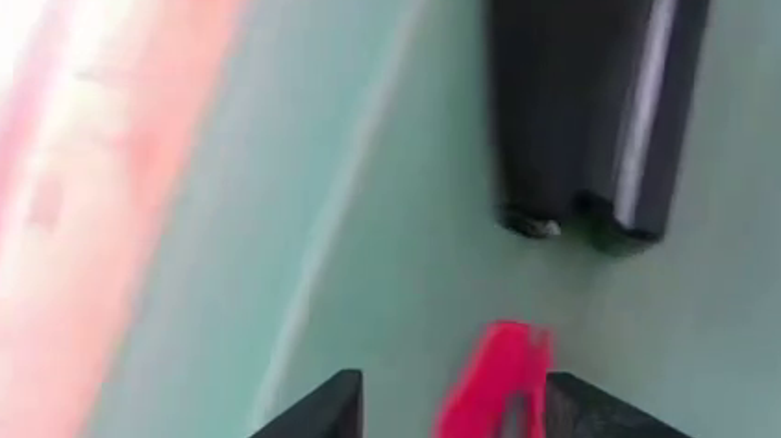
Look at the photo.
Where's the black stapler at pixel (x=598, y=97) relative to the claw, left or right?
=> Pretty sure it's right.
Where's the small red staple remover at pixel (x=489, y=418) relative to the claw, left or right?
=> Pretty sure it's right.
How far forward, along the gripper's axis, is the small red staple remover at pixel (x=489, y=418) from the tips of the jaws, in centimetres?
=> Approximately 3.2 centimetres.
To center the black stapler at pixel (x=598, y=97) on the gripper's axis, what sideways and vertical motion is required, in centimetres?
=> Move 3.0 centimetres right and 5.4 centimetres up.
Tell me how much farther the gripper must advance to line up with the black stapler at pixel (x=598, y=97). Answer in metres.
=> Still 0.033 metres.
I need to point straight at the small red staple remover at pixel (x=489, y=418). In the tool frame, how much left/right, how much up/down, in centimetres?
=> You'd move 1.1 centimetres right and 2.0 centimetres down.
